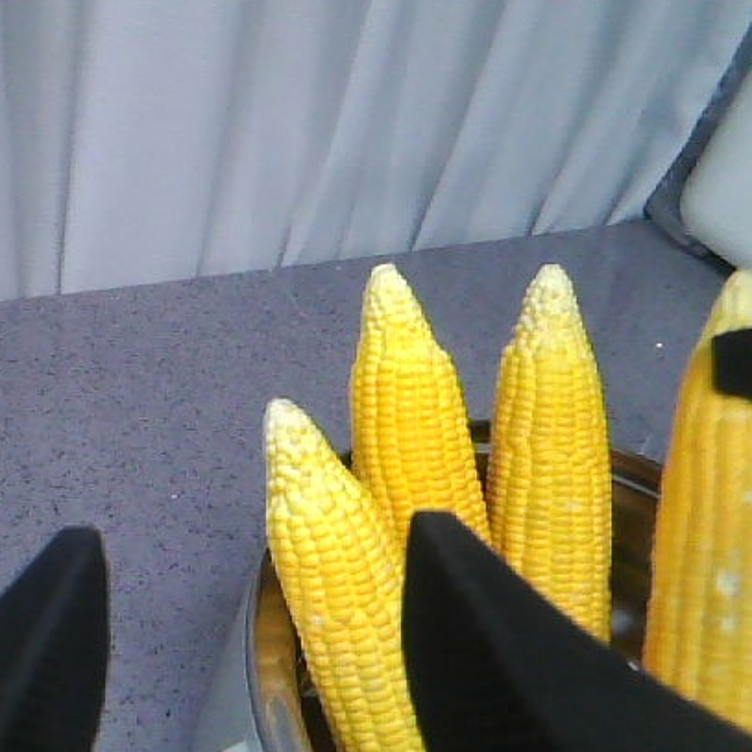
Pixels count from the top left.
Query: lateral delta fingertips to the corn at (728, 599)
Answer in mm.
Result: right by 109
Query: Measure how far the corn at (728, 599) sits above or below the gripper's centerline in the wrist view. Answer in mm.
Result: down by 58
